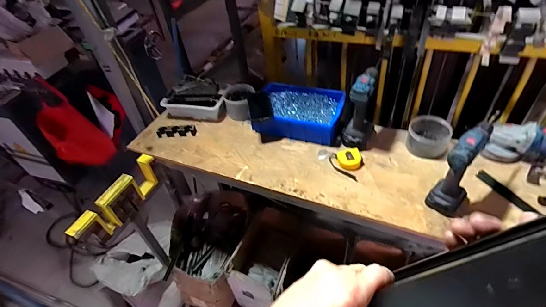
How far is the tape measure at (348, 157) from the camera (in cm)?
92.6
